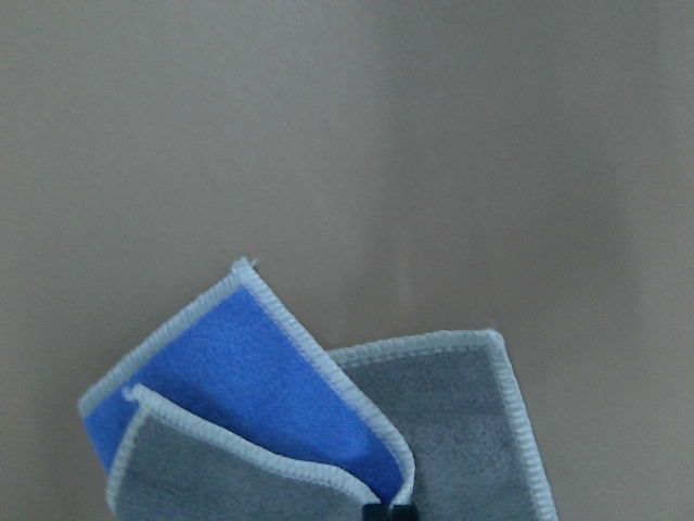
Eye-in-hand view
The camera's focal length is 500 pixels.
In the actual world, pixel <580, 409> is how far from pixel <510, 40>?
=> Looks like 122 millimetres.
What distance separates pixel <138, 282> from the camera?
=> Looks like 179 millimetres.
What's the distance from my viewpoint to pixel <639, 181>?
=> Estimated at 158 millimetres.
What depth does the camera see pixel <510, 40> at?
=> Looks like 158 millimetres.
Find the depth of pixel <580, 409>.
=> I'd estimate 166 millimetres.
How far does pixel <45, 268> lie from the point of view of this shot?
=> Close to 183 millimetres.
